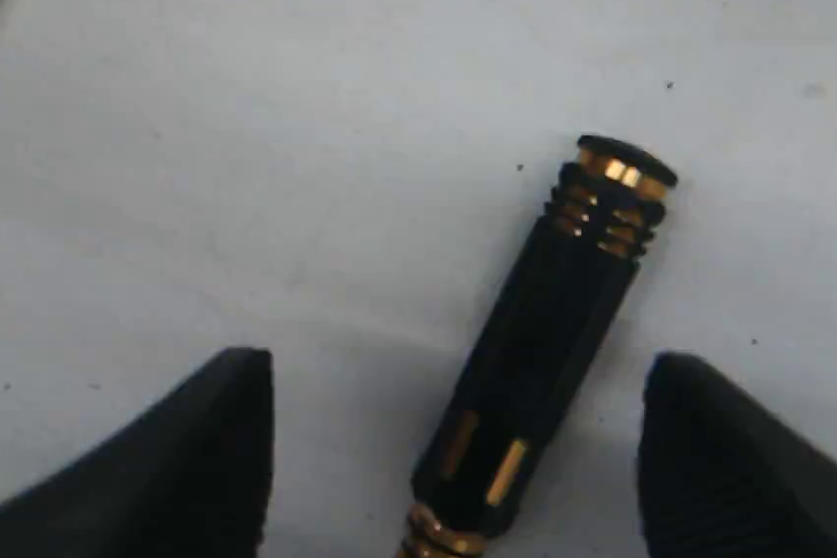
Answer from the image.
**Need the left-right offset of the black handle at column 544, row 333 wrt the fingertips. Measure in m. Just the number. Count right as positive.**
+0.014

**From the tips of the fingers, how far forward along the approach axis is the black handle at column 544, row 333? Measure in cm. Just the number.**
1.9

